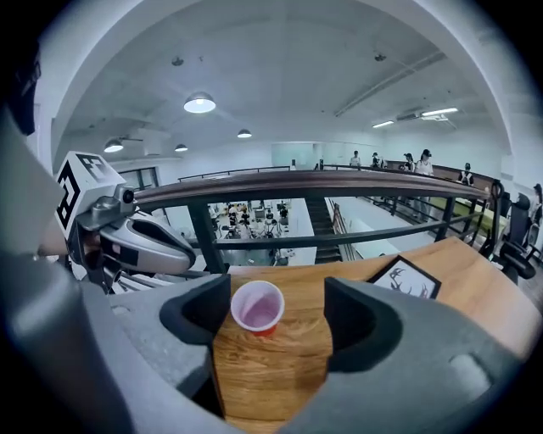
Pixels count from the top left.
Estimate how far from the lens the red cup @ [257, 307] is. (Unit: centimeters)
That's 19.1 cm.

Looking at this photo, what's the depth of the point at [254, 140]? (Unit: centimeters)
I'd say 483.7 cm.

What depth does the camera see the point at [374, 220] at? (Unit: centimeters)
Roughly 253.8 cm from the viewpoint.

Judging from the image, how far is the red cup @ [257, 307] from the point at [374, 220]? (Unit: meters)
It comes to 3.330 m.

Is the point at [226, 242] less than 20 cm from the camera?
No

